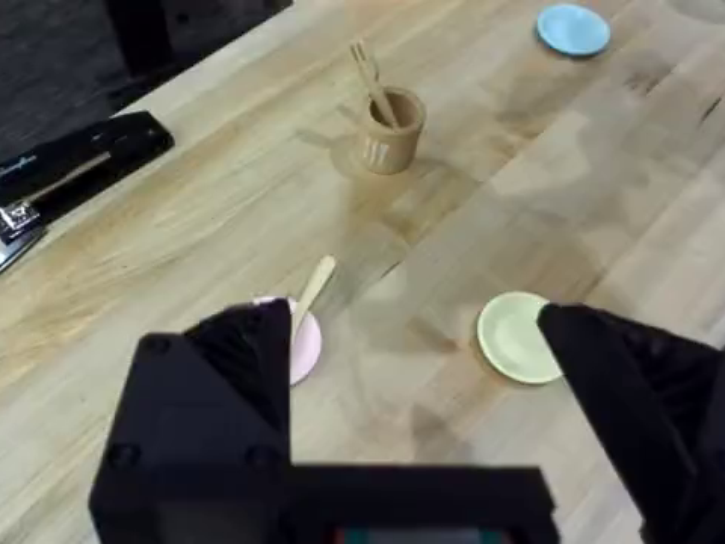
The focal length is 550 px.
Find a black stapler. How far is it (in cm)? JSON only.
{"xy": [40, 183], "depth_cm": 47.7}
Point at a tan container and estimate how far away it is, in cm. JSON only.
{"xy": [384, 145], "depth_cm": 50.8}
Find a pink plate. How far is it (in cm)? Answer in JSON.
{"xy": [307, 346], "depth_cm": 44.9}
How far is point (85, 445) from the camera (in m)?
0.42
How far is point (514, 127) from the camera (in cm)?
56.8
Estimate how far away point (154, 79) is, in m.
1.73
